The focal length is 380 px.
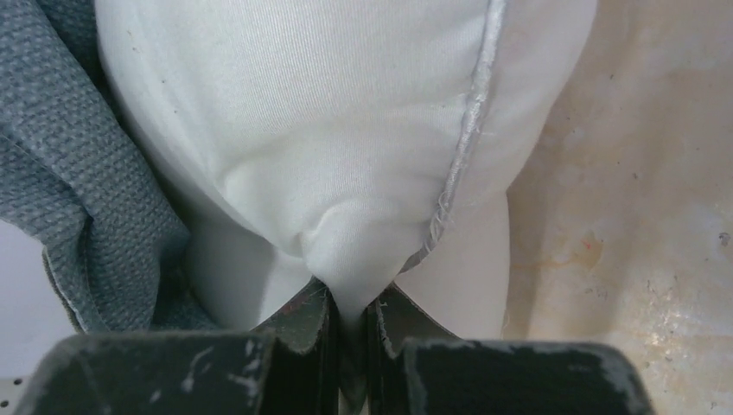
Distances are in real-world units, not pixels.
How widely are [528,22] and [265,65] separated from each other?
0.061 meters

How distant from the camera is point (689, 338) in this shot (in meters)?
0.174

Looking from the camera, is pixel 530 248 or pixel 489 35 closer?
pixel 489 35

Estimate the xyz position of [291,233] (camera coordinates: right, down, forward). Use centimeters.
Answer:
(-2.1, 0.7, 10.5)

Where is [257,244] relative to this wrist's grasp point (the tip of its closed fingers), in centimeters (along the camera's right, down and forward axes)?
(-3.9, -0.7, -0.4)

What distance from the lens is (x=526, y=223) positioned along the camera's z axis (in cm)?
23.6

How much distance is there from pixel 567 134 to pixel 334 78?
0.179 metres

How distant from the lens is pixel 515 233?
0.243 m

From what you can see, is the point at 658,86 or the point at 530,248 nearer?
the point at 658,86

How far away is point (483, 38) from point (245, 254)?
4.61 inches

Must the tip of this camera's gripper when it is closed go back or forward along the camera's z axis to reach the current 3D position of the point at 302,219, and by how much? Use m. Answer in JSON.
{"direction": "back", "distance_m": 0.048}

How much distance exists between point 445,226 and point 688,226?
0.146m

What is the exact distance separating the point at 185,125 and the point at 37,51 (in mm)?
54

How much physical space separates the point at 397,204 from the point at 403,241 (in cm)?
1.1

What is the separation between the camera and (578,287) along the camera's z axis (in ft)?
0.697

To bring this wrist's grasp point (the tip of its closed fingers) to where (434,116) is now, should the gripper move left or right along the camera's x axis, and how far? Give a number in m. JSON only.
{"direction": "right", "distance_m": 0.020}

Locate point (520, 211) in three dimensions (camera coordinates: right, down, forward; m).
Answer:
(0.099, 0.001, 0.240)

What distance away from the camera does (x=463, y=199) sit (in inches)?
3.96

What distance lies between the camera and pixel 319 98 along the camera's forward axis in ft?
0.287

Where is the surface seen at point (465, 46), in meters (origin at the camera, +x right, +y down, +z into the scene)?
(0.022, -0.036, 0.081)

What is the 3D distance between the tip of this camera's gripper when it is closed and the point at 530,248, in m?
0.138

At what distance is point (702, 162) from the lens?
0.549 feet

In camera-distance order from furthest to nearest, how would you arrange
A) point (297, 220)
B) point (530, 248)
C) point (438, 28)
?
point (530, 248), point (297, 220), point (438, 28)

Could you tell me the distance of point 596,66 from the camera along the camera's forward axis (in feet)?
0.657

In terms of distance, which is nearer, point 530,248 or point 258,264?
point 258,264

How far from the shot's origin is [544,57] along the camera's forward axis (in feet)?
0.300

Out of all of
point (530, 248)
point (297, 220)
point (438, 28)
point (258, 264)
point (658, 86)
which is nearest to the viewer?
point (438, 28)
